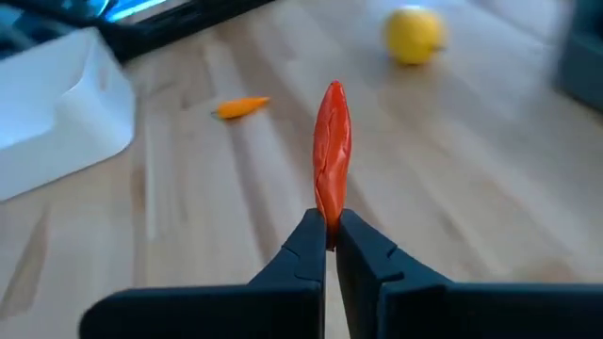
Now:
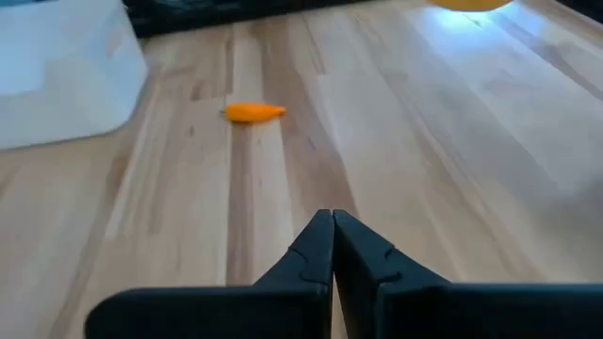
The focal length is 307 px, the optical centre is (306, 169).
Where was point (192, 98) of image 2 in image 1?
[182, 107]
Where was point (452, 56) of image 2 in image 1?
hidden
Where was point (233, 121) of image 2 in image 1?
[225, 119]
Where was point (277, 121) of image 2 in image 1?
[264, 110]
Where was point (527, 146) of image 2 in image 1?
[472, 84]
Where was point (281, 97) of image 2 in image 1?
[261, 89]
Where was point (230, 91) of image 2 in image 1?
[214, 94]
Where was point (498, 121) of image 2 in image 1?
[447, 68]
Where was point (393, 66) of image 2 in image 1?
[351, 39]
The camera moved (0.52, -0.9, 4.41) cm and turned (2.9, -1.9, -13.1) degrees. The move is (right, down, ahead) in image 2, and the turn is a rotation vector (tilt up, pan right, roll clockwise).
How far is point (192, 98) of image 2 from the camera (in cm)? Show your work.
Same point in image 1: (182, 107)
Lens distortion: small
Corrected for the turn = (182, 107) rotated by (-2.9, 1.9, 13.1) degrees = (210, 99)
Shift in x = 210 − 192 = 18 px
Pixels from centre = 210 − 306 = -96 px
Depth = (focal length × move right − pixels from centre × move ahead) ÷ shift = (307 × 0.52 − (-96) × 4.41) ÷ 18 = (159.64 − (-423.36)) ÷ 18 = 583 ÷ 18 = 32.4 cm
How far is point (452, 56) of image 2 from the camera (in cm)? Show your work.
Same point in image 1: hidden, so can't triangulate
Depth ≈ 31.8 cm
